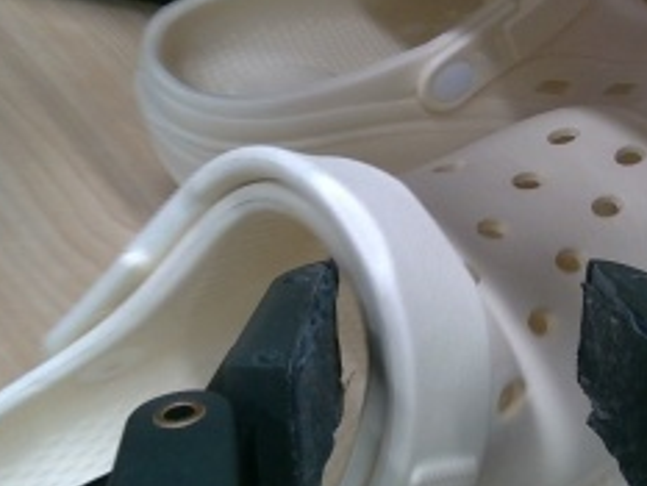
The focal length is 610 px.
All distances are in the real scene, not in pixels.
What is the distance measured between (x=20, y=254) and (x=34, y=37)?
0.136 meters

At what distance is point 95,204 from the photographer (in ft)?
0.832

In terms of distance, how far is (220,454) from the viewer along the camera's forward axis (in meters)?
0.063

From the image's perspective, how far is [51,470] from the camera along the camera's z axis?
151mm

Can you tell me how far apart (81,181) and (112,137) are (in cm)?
2.7

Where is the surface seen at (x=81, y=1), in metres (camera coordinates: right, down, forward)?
(-0.123, -0.125, 0.342)

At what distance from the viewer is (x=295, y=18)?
24.7 cm

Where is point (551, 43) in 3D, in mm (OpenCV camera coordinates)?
(80, -70, 206)

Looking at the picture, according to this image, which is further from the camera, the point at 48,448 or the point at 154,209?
the point at 154,209

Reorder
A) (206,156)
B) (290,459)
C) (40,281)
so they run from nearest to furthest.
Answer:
(290,459), (206,156), (40,281)

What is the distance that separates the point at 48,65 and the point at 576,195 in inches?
9.98

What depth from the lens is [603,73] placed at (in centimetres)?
23.0

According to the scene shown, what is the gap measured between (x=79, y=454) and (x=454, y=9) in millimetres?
212

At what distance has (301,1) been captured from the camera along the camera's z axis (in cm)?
24.6

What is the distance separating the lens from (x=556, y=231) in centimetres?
16.4

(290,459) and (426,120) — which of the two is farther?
(426,120)

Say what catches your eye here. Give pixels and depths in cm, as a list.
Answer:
- clog (548, 237): 16.3 cm

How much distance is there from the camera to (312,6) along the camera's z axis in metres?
0.248
